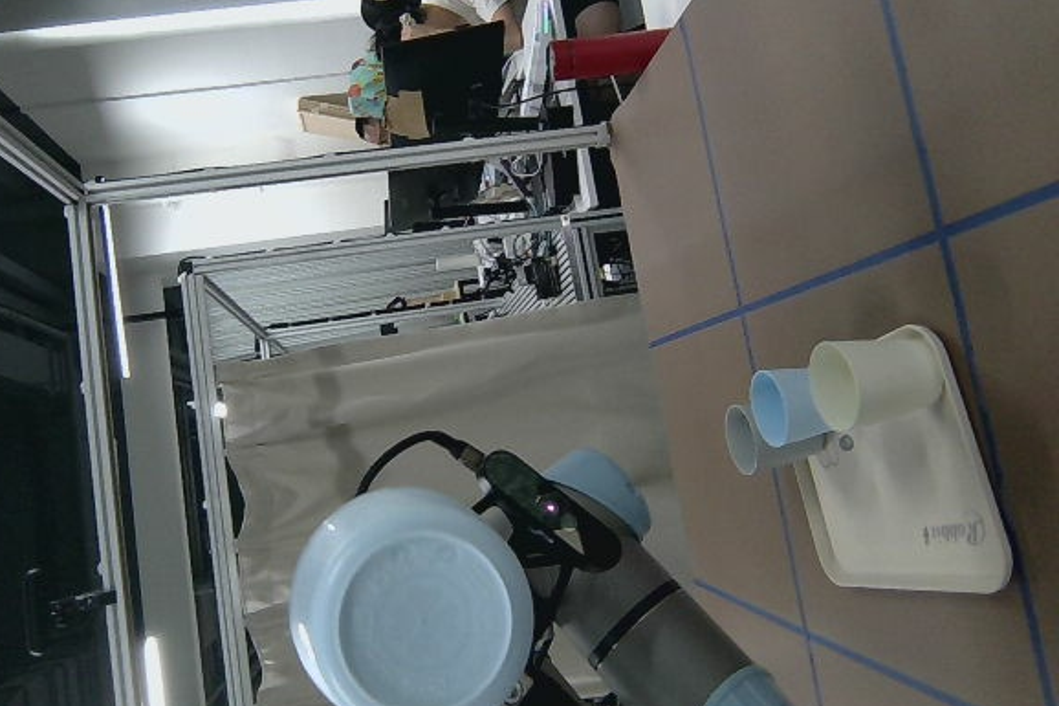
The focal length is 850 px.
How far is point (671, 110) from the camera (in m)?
1.205
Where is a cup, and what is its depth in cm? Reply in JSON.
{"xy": [865, 380], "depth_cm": 67.5}
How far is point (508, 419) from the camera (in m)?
2.003
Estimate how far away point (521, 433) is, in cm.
200.2
